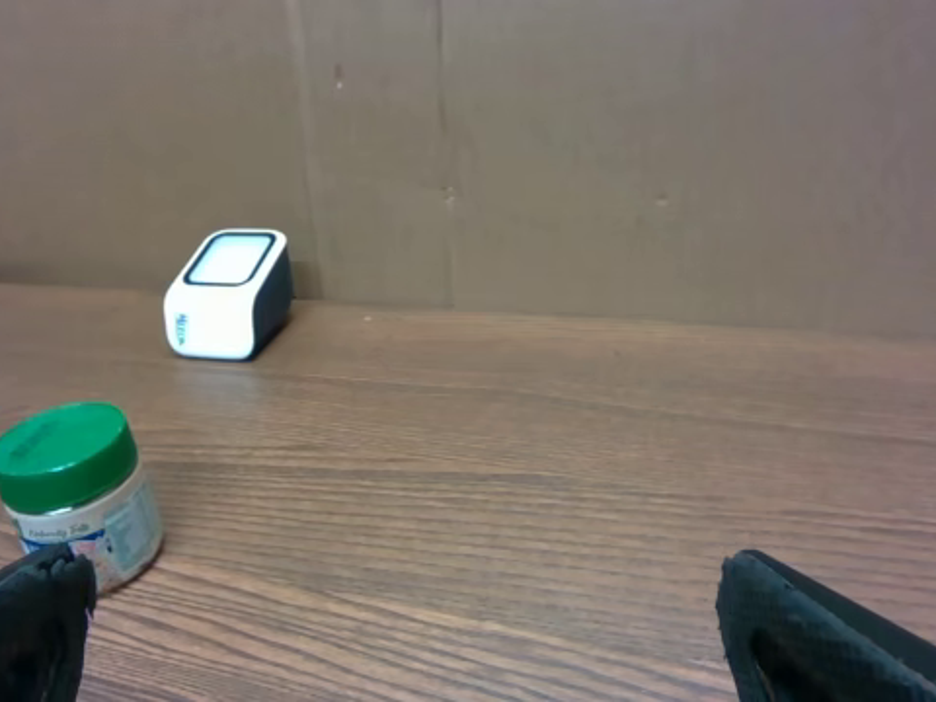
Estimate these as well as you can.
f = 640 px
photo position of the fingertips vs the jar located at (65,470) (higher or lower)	lower
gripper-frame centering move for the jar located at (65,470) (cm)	16.8 to the left and 10.5 down
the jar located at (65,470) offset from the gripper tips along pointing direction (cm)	17.3
